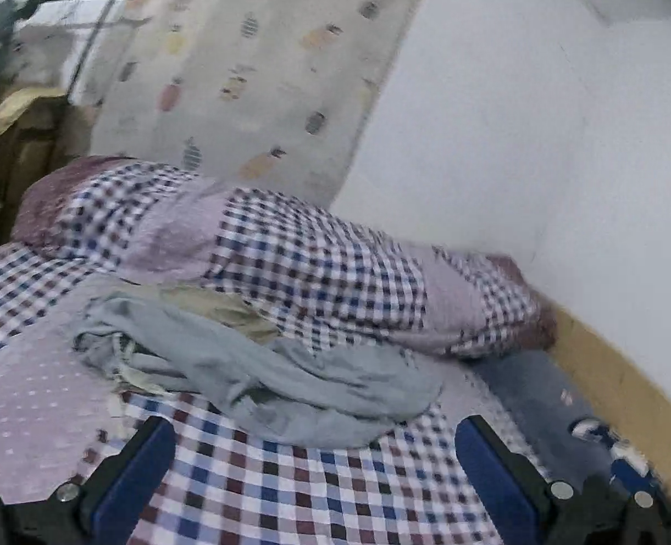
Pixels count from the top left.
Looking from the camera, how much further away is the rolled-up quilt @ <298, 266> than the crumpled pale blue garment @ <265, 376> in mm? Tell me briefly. 351 millimetres, approximately.
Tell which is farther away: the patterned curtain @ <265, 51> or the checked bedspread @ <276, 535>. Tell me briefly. It's the patterned curtain.
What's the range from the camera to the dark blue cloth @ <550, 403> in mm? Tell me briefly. Close to 880 millimetres.
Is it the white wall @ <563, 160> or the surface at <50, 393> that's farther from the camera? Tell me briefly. My answer is the white wall @ <563, 160>.
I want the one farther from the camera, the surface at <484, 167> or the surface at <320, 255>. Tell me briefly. I'd go with the surface at <484, 167>.
